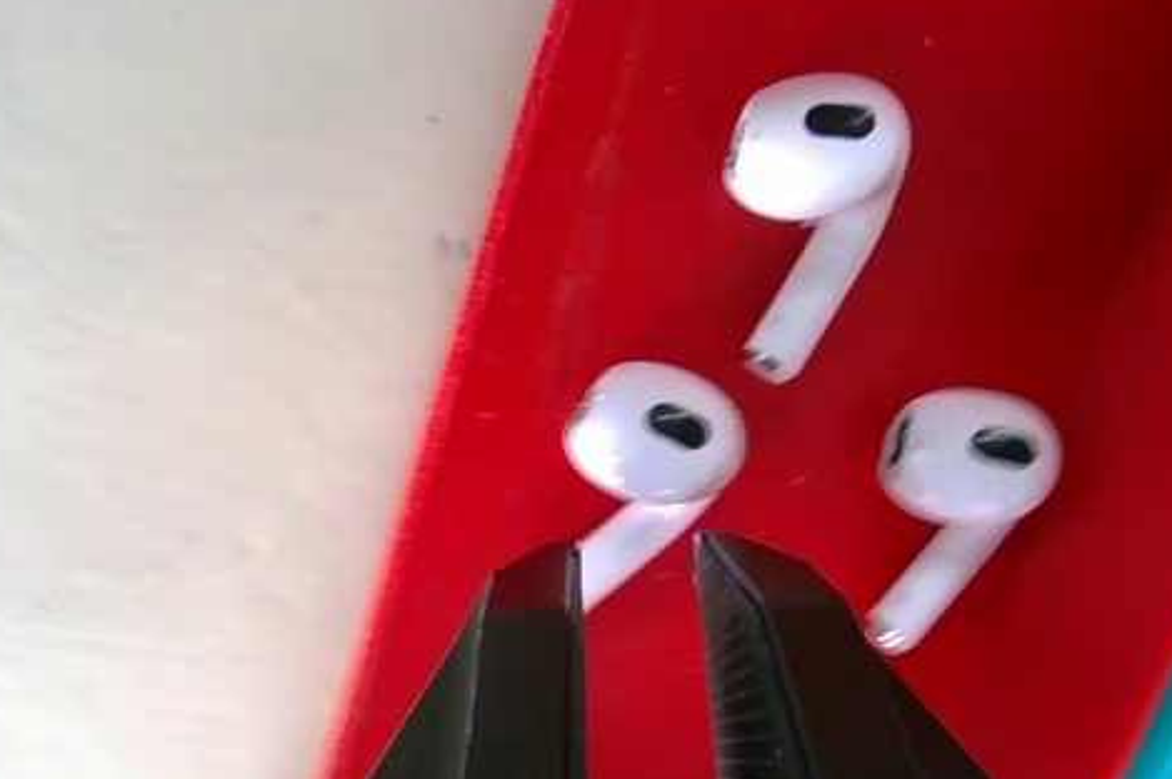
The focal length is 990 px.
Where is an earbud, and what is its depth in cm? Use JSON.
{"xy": [973, 453], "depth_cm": 12.6}
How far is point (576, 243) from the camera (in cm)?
12.7
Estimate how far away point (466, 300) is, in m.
0.13
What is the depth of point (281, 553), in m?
0.14
